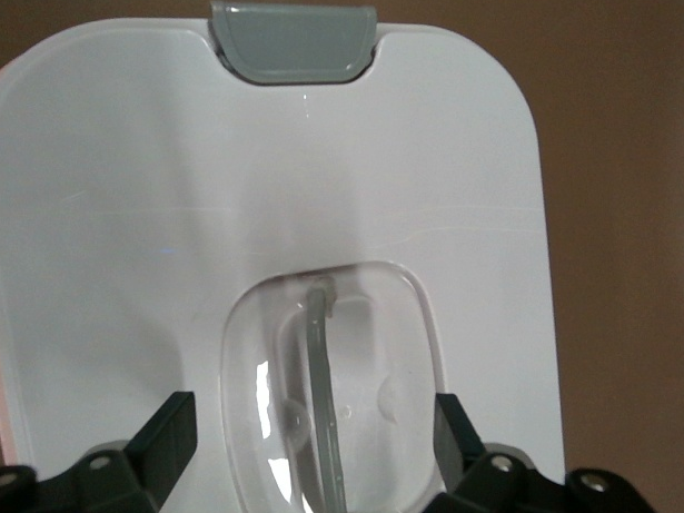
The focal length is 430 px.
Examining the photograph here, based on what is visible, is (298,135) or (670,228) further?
(670,228)

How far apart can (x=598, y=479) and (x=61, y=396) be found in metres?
0.168

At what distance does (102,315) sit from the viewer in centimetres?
15.5

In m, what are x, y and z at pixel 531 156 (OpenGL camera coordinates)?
(0.088, 0.047, -0.200)

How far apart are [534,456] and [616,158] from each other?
1.049ft

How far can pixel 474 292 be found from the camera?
0.646ft

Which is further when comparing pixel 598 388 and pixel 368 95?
pixel 598 388

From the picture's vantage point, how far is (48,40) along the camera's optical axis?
0.146m

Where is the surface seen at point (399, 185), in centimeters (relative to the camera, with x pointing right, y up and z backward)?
(2.5, 3.0, -18.4)

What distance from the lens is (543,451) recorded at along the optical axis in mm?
216

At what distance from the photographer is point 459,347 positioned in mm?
196

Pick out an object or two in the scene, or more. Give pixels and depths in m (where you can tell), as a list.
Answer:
- clear plastic recessed handle (327,396)
- grey plastic clip (293,41): 0.162 m

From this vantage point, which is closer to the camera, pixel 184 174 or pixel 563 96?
pixel 184 174

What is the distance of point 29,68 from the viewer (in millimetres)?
145

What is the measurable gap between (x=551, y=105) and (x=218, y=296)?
354 millimetres

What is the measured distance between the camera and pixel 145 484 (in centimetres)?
11.5

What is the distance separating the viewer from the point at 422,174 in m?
0.186
